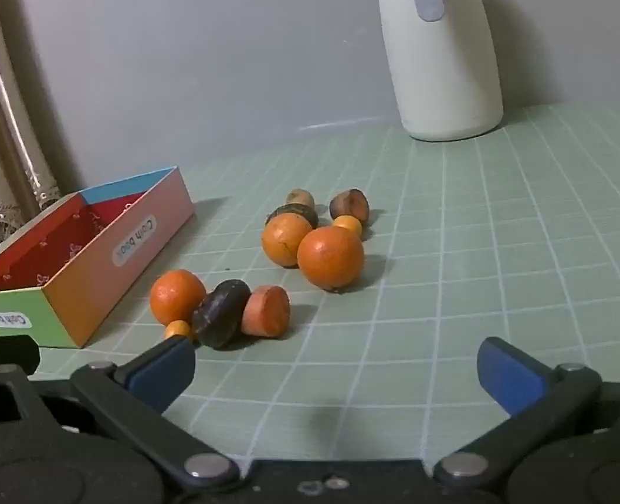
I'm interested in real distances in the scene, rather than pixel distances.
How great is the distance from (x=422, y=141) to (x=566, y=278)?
313 millimetres

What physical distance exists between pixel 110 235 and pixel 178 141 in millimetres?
443

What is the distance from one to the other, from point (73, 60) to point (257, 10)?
42.6cm

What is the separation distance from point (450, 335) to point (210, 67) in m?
0.605

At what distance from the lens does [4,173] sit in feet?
2.564

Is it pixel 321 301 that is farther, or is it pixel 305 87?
pixel 305 87

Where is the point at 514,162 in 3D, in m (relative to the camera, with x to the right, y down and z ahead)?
(0.195, -0.085, 0.380)

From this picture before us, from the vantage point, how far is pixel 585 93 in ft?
1.616

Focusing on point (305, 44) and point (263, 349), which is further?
point (305, 44)

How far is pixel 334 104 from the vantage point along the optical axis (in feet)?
2.053

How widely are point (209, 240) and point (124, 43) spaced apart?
0.507m

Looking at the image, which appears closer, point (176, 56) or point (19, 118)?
point (176, 56)

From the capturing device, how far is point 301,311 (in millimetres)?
274

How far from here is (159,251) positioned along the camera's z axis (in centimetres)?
42.5

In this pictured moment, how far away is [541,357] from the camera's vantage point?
183 mm

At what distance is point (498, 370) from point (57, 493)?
0.366ft

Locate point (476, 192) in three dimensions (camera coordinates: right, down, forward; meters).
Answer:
(0.141, -0.050, 0.350)

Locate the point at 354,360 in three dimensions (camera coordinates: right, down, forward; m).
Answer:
(0.023, 0.057, 0.223)

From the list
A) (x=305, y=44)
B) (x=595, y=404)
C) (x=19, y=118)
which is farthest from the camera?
(x=19, y=118)

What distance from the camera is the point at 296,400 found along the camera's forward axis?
0.680ft

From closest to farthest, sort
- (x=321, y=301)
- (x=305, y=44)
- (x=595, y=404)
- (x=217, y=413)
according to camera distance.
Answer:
(x=595, y=404) → (x=217, y=413) → (x=321, y=301) → (x=305, y=44)

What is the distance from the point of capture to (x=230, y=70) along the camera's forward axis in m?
0.648

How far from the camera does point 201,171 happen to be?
2.132 feet
